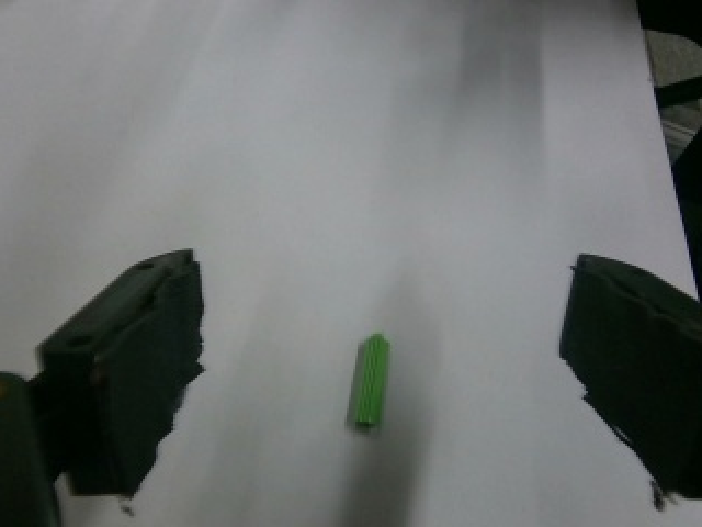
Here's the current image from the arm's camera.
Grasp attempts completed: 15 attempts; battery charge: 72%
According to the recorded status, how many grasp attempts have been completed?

A total of 15 grasp attempts have been completed.

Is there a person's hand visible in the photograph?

No, there is not.

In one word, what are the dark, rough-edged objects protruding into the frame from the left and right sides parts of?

Gripper

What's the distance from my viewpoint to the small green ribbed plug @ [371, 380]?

About 13.4 cm.

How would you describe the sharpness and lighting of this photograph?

The photograph is rather soft and grainy, with dim, uneven lighting.

